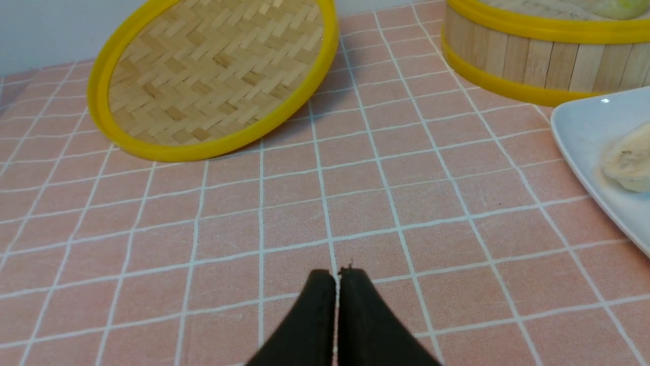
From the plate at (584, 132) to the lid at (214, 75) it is 341mm.
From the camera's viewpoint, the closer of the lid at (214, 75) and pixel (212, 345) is pixel (212, 345).
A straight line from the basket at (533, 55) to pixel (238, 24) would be 299mm long.
